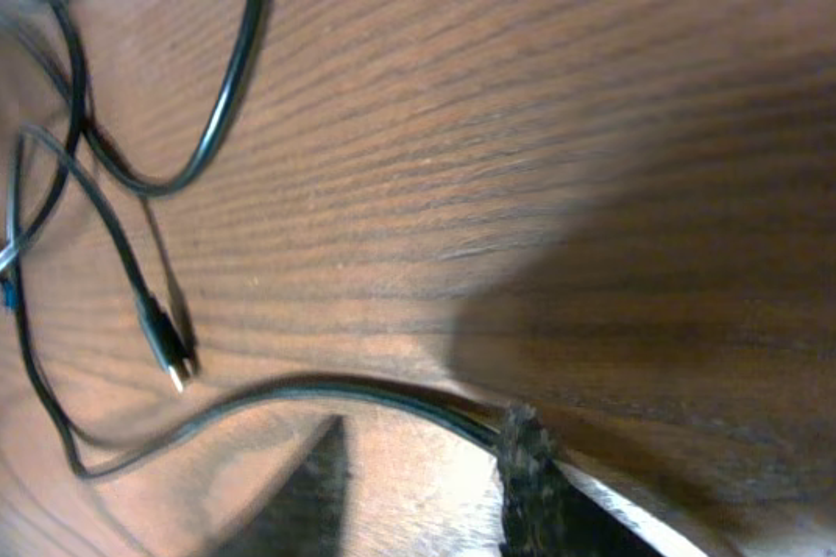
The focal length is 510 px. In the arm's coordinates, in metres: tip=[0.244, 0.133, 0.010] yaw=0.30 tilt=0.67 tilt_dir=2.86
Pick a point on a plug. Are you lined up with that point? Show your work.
Plug: at (166, 344)
Spot straight below the gripper: (469, 427)
Offset right in the picture ≈ -0.113 m
Offset up in the picture ≈ 0.007 m
Picture right, in the arm's axes = (cos(yaw), sin(yaw)) = (cos(0.30), sin(0.30)) = (0.955, 0.296)
Picture up, in the arm's axes = (-sin(yaw), cos(yaw)) = (-0.296, 0.955)
Move = offset right × picture right + offset up × picture up = -0.113 × (0.955, 0.296) + 0.007 × (-0.296, 0.955) = (-0.110, -0.027) m
Target = tip + move = (0.244, 0.133) + (-0.110, -0.027) = (0.134, 0.106) m
Length of the move = √((-0.110)² + (-0.027)²) = 0.113 m
Lined up (within 0.02 m)? 0.113 ≥ 0.02, so no
